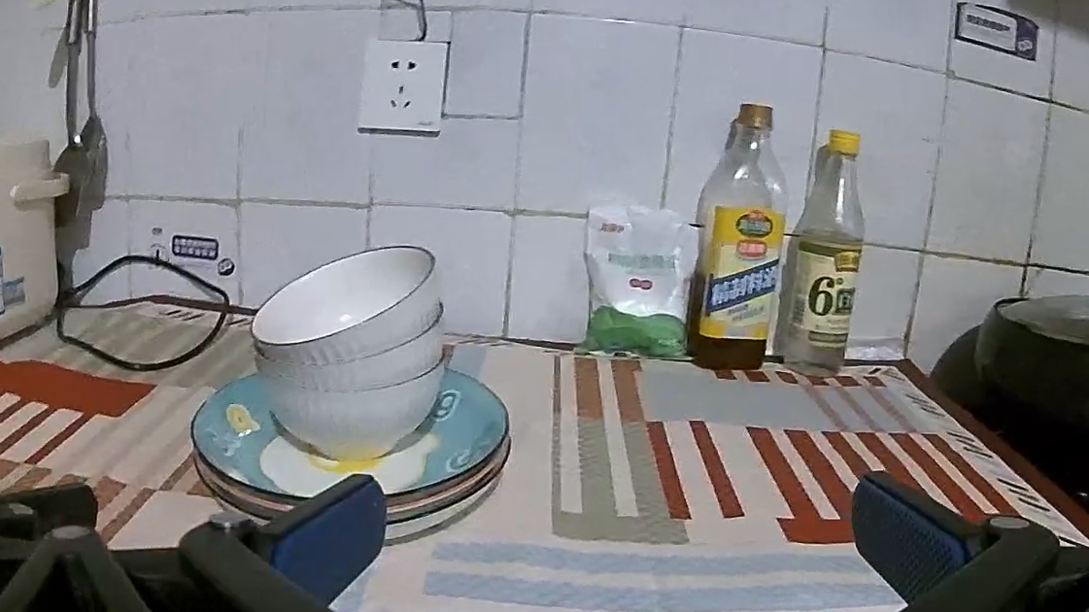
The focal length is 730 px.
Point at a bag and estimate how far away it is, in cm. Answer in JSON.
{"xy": [639, 255], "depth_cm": 72.7}
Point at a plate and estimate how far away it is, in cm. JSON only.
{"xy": [235, 430], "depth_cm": 41.9}
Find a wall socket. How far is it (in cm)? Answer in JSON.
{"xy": [402, 80], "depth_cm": 67.7}
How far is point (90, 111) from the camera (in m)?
0.648
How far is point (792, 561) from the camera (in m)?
0.399
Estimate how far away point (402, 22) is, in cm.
66.5
